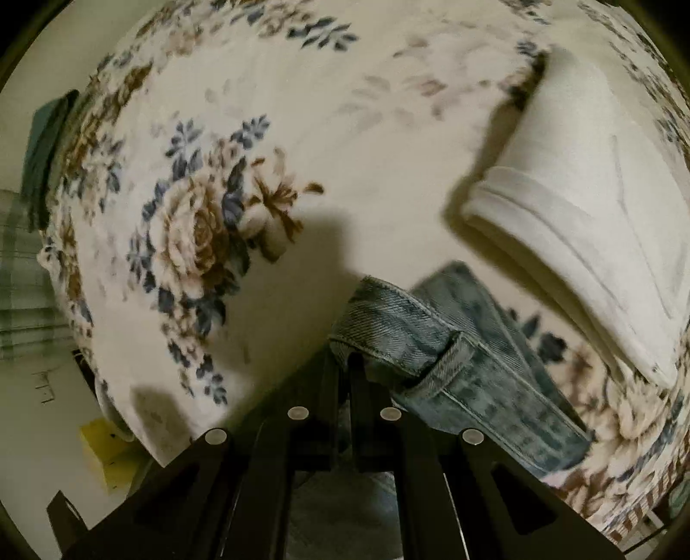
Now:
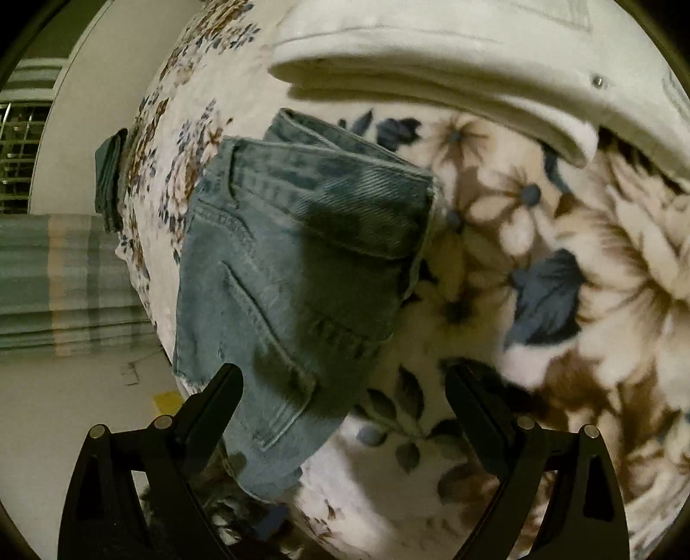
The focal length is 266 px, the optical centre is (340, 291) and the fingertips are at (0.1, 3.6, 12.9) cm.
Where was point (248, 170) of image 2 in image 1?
[483, 392]
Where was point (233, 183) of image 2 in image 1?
[451, 394]
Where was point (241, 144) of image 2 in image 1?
[478, 355]
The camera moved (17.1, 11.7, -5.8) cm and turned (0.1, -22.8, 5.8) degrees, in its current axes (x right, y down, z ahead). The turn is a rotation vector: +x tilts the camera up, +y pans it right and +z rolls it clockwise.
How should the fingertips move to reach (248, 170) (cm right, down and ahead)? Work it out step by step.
Match in image 1: (483, 392)
Lens distortion: too large to triangulate
Depth: about 14.3 cm
Right of the camera: about -5.6 cm
Down from the camera: about -7.4 cm
Offset = (right, down, depth) - fingertips = (-5.6, -7.4, 14.3) - (0.1, 3.6, 12.9) = (-5.7, -11.0, 1.4) cm
Is that point where the fingertips would close? no
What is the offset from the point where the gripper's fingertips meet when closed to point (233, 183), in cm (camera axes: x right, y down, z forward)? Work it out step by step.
Match in image 1: (451, 394)
Lens distortion: noticeable, but triangulation still works here
With the camera's turn undone = (451, 394) rotated by (-0.1, 22.8, -5.8) degrees = (626, 406)
Parallax in x = 626 - 233 = 393 px
Pixels from centre = 626 - 340 = 286 px
Depth = (focal length * move right - pixels from centre * move ahead) / parallax = (266 * 17.1 - 286 * (-5.8)) / 393 = (4548.6 - (-1658.8)) / 393 = 6207.4 / 393 = 15.8 cm
Right of the camera: about -7.2 cm
Down from the camera: about -7.3 cm
Offset = (right, down, depth) - fingertips = (-7.2, -7.3, 15.8) - (0.1, 3.6, 12.9) = (-7.3, -10.9, 2.9) cm
Is that point where the fingertips would close? no
